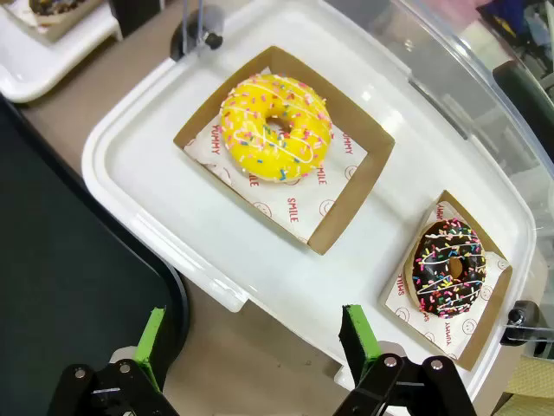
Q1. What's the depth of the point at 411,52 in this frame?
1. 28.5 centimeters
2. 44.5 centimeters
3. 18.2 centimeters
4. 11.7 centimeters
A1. 1

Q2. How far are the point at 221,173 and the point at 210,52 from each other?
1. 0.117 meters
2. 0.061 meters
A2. 1

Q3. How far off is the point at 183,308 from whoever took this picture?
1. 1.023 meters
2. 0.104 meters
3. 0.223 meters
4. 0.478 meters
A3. 3

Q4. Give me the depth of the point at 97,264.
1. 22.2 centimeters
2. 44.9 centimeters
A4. 1

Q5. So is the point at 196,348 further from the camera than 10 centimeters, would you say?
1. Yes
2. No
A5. 1

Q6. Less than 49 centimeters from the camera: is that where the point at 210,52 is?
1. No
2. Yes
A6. 2

